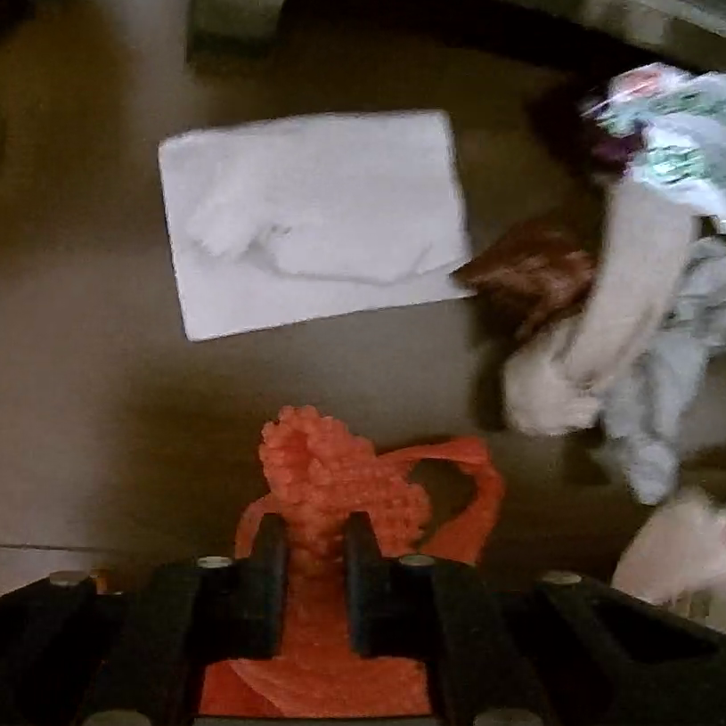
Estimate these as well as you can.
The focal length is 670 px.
Give me the width of the white paper seen at [308, 217], please. Give it in centimetres. around 8.5 centimetres
Determine whether the white paper seen at [308, 217] or the limp orange plastic bag seen at [328, 475] is closer to the camera. the limp orange plastic bag
